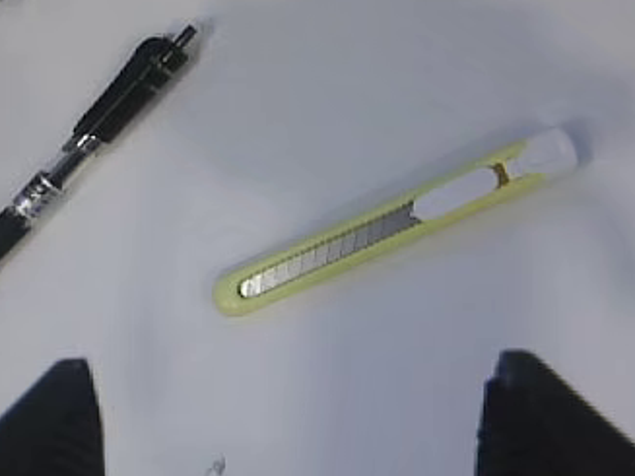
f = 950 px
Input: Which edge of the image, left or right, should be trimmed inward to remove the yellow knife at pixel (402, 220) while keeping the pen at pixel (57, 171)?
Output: right
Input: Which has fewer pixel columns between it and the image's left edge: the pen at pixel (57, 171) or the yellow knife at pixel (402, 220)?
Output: the pen
